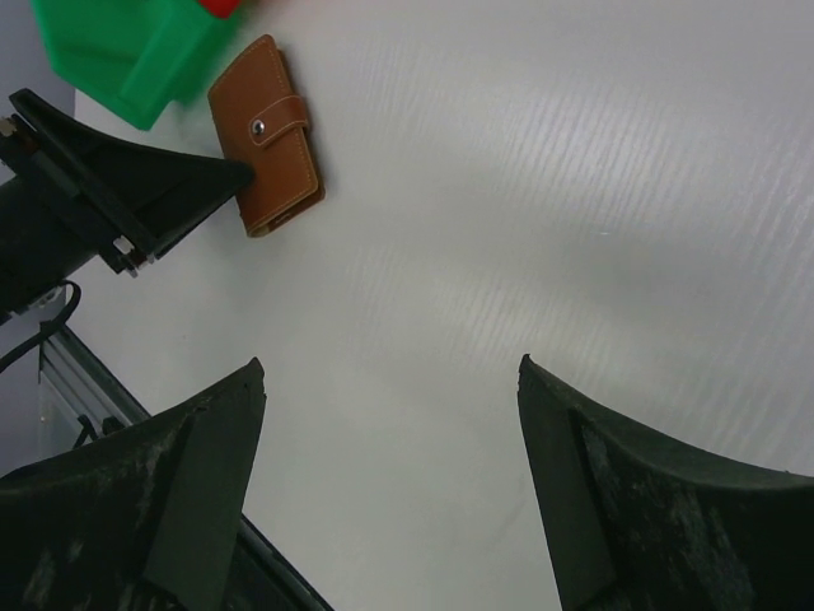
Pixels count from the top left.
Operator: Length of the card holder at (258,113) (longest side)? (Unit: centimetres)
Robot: Estimated 11.0 cm.
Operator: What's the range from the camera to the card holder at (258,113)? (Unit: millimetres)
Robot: I'd estimate 310 mm.
